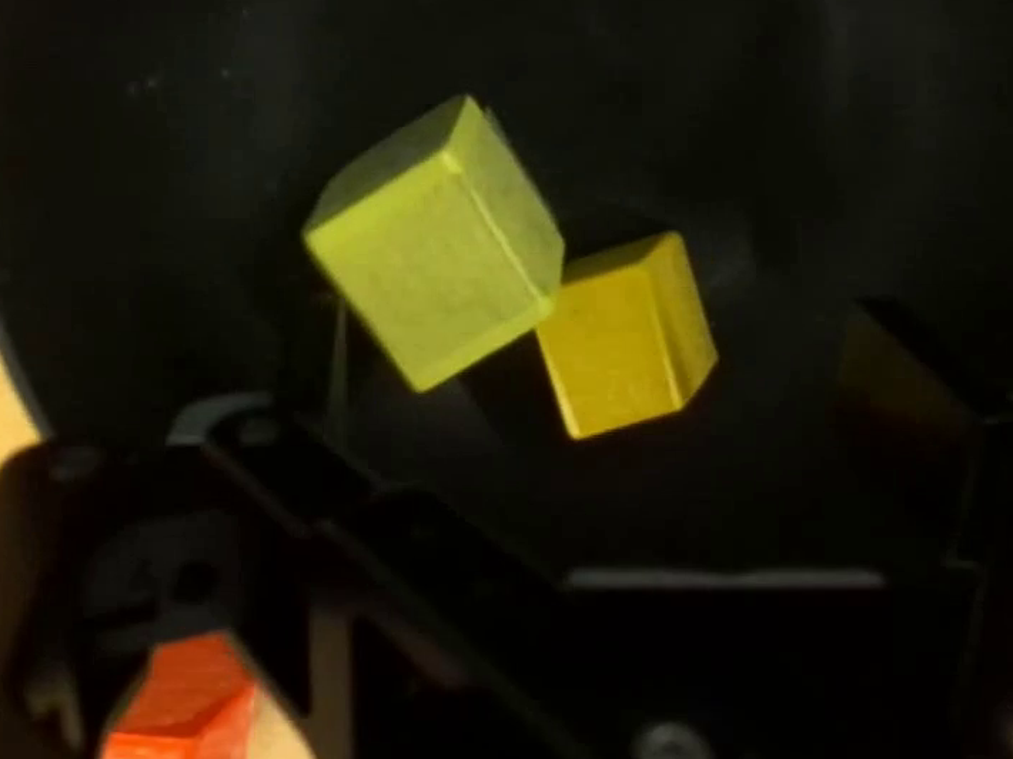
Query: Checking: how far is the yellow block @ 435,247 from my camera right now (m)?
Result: Around 0.155m.
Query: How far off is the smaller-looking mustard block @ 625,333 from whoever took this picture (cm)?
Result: Around 17.2cm.
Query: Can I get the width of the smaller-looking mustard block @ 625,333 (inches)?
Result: Around 1.2in.
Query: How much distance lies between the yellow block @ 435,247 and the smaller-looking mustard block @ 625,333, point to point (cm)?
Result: Around 3.8cm.
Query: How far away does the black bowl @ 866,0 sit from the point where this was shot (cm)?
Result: Around 17.3cm.
